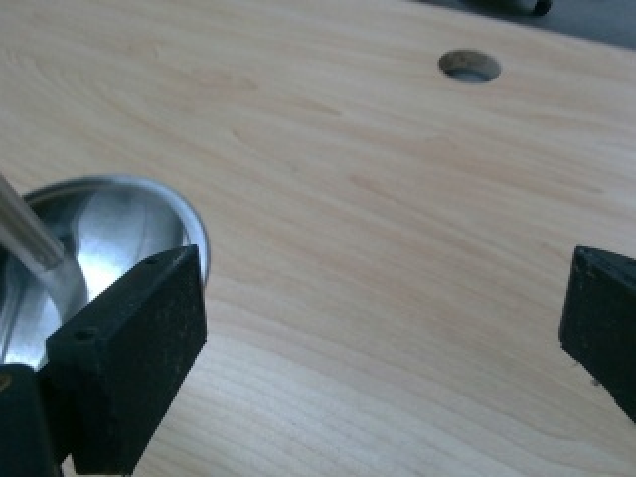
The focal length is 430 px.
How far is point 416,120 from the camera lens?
0.299 meters

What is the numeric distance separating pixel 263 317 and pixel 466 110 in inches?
8.17

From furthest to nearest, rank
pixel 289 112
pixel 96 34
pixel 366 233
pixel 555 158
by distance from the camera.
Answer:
pixel 96 34
pixel 289 112
pixel 555 158
pixel 366 233

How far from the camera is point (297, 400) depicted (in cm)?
18.7

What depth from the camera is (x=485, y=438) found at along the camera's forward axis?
173mm

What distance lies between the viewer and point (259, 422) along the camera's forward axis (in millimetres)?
183

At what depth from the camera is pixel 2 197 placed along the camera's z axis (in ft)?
0.593

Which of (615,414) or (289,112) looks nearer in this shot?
(615,414)

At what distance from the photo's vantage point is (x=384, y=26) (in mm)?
384

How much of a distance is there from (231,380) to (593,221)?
8.39 inches

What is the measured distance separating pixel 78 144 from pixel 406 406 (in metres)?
0.268

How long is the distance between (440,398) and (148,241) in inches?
6.73

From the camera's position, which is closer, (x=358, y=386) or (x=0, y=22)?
(x=358, y=386)

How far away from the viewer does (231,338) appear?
207mm

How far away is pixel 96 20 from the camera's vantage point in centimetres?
40.7

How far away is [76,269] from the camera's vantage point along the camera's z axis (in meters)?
0.227

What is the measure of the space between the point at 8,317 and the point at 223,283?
10.8 cm

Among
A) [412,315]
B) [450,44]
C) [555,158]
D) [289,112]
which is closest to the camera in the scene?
[412,315]

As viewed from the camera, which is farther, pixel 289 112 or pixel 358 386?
pixel 289 112

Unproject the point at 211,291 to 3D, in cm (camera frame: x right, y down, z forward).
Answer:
(-5.3, 2.7, 22.3)

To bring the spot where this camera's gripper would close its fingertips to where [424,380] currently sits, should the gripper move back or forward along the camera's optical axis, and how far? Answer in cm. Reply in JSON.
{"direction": "forward", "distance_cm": 7.7}

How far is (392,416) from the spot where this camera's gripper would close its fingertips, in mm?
99

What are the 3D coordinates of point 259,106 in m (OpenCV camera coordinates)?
(-0.042, -0.096, 0.318)

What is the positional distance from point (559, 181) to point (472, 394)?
0.151 meters

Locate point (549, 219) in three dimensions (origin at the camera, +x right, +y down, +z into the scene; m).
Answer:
(0.133, -0.011, 0.240)

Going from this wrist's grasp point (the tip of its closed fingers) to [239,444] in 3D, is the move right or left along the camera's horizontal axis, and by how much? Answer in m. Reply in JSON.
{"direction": "left", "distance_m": 0.048}

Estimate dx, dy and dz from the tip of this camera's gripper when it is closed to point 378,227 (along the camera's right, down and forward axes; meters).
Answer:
(0.019, -0.013, 0.131)
